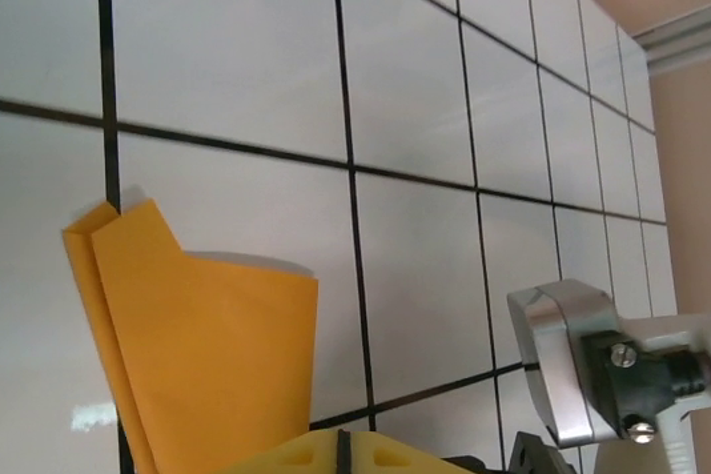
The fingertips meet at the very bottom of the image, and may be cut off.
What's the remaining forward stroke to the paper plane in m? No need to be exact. 0.07 meters
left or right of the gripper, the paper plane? left
